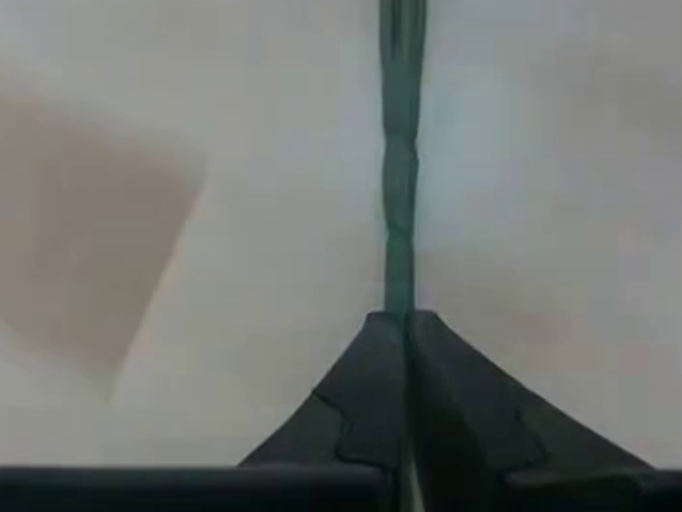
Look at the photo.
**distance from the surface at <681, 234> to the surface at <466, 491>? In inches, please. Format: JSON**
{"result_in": 2.3}

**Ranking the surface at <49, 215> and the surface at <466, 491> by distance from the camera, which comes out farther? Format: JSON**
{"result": "surface at <49, 215>"}

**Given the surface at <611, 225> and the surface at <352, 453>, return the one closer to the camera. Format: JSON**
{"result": "surface at <352, 453>"}

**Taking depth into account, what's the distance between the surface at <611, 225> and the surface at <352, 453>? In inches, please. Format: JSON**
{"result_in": 2.5}

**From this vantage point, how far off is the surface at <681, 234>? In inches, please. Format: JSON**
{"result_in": 4.0}

